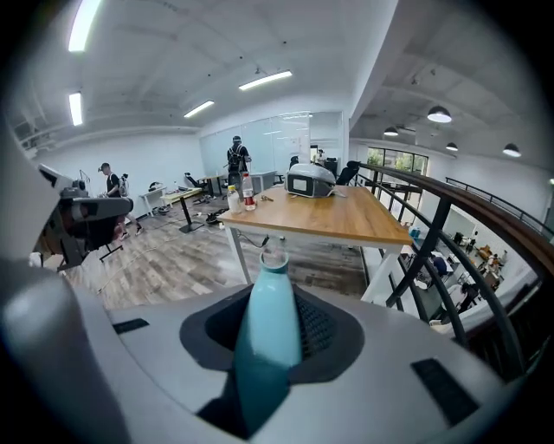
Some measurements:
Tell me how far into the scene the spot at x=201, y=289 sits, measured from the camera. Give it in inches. 44.6 inches
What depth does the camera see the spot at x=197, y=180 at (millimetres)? 4937 millimetres
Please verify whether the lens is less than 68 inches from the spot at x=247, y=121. nope
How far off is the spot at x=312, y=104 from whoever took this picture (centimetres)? 279.5 centimetres
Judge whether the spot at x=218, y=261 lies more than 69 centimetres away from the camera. yep
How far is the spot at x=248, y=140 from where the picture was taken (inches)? 153.9 inches
